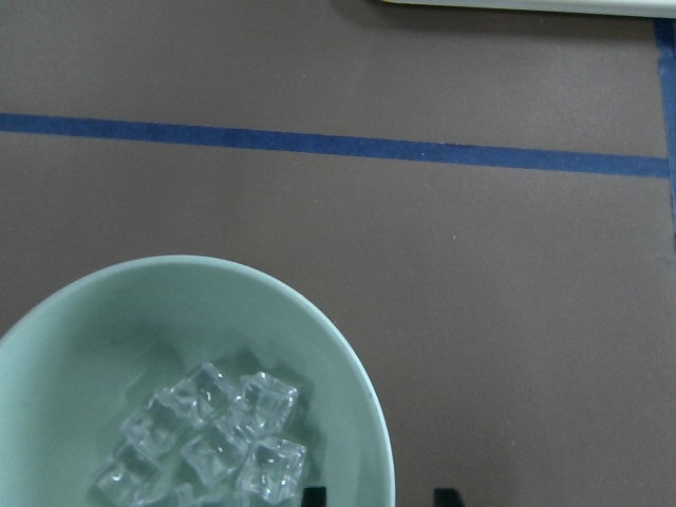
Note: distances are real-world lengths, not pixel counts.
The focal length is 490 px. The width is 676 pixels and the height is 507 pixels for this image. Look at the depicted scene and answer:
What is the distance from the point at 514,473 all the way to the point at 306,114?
0.584 feet

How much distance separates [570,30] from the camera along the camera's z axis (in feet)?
0.782

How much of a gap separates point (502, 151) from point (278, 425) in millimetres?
152

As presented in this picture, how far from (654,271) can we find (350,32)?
0.178 m

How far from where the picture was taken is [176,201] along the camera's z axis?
0.224m

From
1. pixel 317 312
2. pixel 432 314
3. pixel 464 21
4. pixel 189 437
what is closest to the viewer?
pixel 317 312

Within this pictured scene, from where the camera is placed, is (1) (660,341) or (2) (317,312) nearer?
(2) (317,312)

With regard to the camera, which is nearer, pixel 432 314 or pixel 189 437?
pixel 189 437

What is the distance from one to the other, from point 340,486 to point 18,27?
0.275 meters

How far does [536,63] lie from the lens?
23.4 centimetres

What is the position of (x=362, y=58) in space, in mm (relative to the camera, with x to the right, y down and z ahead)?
(12, -95, 240)

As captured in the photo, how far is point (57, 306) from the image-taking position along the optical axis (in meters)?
0.158

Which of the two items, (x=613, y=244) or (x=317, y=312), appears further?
(x=613, y=244)

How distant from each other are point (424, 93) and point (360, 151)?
0.043 meters

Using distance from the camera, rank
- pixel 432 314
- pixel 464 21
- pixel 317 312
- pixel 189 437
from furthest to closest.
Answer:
pixel 464 21
pixel 432 314
pixel 189 437
pixel 317 312

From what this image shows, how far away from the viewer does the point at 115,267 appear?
158 millimetres

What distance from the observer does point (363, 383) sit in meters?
0.147

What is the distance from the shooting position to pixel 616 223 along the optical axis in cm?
21.1

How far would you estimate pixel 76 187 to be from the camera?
229 mm

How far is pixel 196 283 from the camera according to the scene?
0.545ft

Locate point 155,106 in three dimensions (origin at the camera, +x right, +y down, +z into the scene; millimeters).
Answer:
(-90, -71, 238)

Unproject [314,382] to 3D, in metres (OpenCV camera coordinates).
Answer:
(-0.009, 0.048, 0.179)
